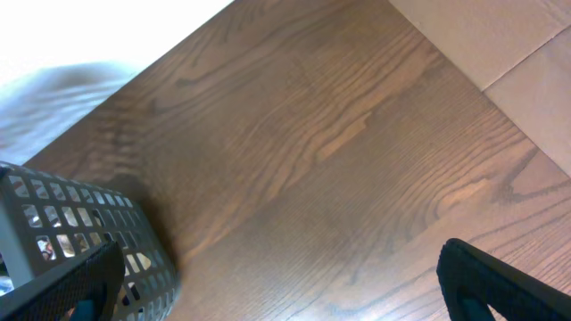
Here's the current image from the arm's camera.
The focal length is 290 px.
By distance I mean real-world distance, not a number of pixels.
(1) Q: distance between the spot at pixel x=119, y=170 and the spot at pixel x=552, y=230?
Solution: 71.0 centimeters
(2) closer to camera: the spot at pixel x=517, y=179 or the spot at pixel x=119, y=170?
Solution: The spot at pixel x=517, y=179
(3) Between the spot at pixel x=65, y=199 and the spot at pixel x=104, y=93, what's closest to the camera?
Solution: The spot at pixel x=65, y=199
(4) the depth at the spot at pixel x=552, y=230?
Solution: 41.8 centimeters
(5) How far into the scene is the spot at pixel x=343, y=107, counting from the camera?
Solution: 49.2 centimeters
